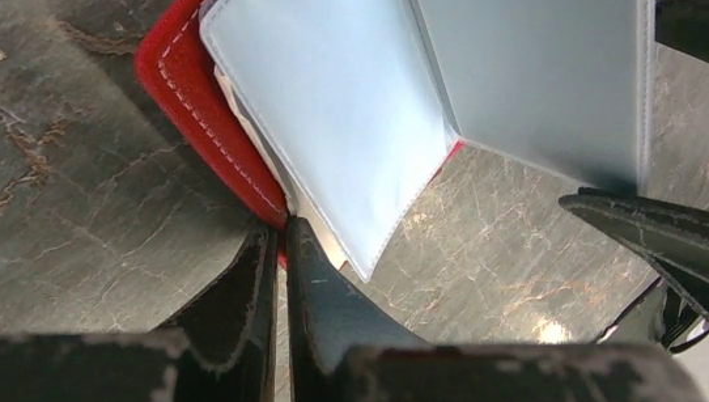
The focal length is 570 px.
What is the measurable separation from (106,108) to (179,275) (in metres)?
0.050

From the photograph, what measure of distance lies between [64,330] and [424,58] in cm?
11.3

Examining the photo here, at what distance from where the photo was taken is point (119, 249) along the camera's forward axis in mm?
128

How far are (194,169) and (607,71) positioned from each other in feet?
0.302

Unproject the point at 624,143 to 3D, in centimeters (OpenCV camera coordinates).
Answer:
(6.0, -1.3, 13.5)

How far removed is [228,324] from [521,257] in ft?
0.629

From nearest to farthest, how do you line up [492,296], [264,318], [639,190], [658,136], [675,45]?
[264,318] → [639,190] → [675,45] → [492,296] → [658,136]

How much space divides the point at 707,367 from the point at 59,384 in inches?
25.47

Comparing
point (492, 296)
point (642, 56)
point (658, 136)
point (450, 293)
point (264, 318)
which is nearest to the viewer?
point (264, 318)

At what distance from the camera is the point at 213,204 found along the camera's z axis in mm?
139

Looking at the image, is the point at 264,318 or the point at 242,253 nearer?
the point at 264,318

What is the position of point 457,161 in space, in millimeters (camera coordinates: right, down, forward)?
(33, -13, 192)

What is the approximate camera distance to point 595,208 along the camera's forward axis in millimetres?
145

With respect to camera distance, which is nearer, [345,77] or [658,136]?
[345,77]

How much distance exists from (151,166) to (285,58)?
40 millimetres

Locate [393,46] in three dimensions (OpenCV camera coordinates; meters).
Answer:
(0.009, -0.038, 0.139)

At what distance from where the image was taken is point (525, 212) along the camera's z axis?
0.235 metres

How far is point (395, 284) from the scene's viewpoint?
0.203m

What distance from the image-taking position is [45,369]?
0.031 meters

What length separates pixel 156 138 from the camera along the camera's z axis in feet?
0.395

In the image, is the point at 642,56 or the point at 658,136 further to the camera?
the point at 658,136

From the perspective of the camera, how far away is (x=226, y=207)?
142 mm

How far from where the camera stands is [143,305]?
0.140 metres
